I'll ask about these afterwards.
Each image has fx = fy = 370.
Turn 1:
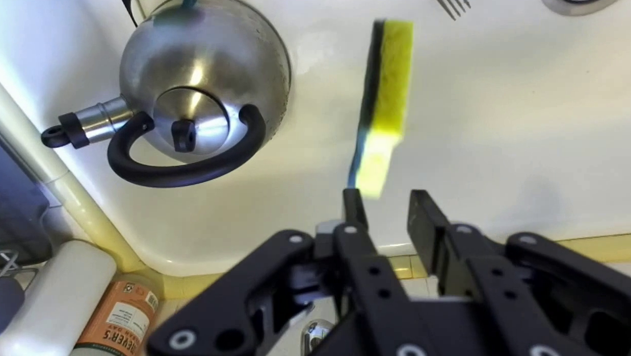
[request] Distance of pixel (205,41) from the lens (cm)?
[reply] 38.6
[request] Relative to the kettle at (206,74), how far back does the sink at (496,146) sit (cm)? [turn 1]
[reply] 12.4
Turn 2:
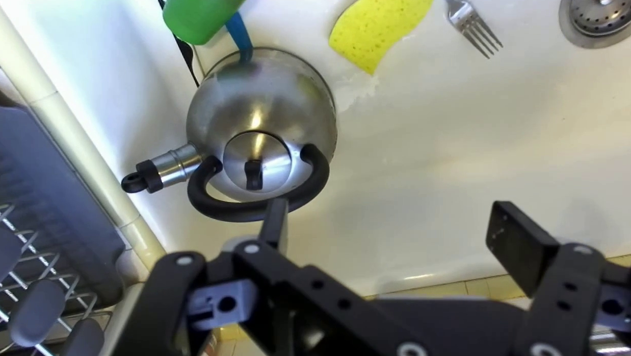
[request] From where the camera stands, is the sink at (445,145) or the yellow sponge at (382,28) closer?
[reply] yellow sponge
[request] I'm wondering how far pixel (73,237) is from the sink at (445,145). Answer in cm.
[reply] 46.6
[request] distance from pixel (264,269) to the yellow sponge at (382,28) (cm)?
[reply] 41.0
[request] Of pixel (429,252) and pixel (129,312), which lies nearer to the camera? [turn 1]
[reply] pixel (429,252)
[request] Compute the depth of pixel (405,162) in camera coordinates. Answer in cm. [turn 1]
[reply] 52.2
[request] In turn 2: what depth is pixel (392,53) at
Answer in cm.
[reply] 46.4
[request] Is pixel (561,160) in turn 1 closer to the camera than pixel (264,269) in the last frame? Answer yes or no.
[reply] No
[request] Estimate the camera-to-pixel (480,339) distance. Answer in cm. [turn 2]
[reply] 8.3
